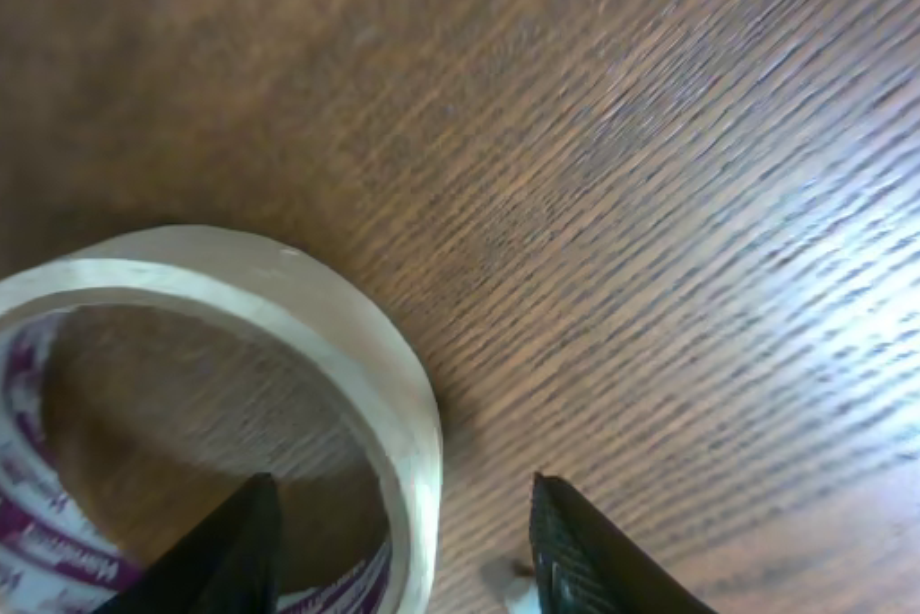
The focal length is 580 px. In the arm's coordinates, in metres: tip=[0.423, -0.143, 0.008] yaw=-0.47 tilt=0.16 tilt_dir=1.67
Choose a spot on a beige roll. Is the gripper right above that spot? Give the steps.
Beige roll: pixel (13, 552)
Going straight down, the gripper lands at: (407, 502)
Error right in the image ≈ -0.075 m
Error up in the image ≈ -0.019 m
Image right, in the arm's axes = (cos(yaw), sin(yaw)) = (cos(-0.47), sin(-0.47)) = (0.892, -0.453)
Image up, in the arm's axes = (-sin(yaw), cos(yaw)) = (0.453, 0.892)
Move = error right · image right + error up · image up = -0.075 · (0.892, -0.453) + (-0.019) · (0.453, 0.892) = (-0.076, 0.017) m
Target = tip + move = (0.423, -0.143) + (-0.076, 0.017) = (0.347, -0.126) m
Distance to move = √((-0.076)² + 0.017²) = 0.078 m
Lined up (within 0.02 m)? 0.078 ≥ 0.02, so no
